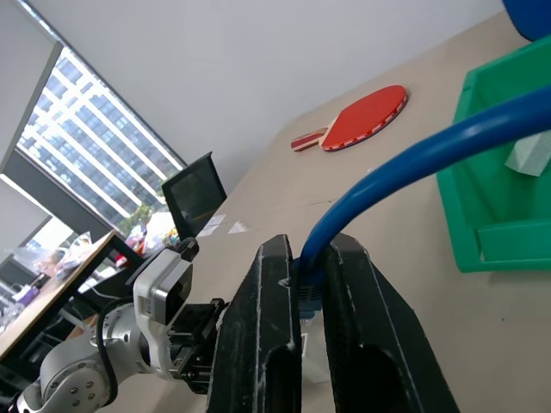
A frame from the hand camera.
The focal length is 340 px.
depth reading for point (473, 177): 22 centimeters
depth at point (339, 202): 7 centimeters
point (294, 151) depth value: 69 centimeters
point (303, 194) range from camera: 51 centimeters
nearer to lens (point (141, 337) / point (337, 139)): point (141, 337)
lens-to-point (160, 255) distance: 27 centimeters
point (303, 194)–point (160, 255) distance: 28 centimeters
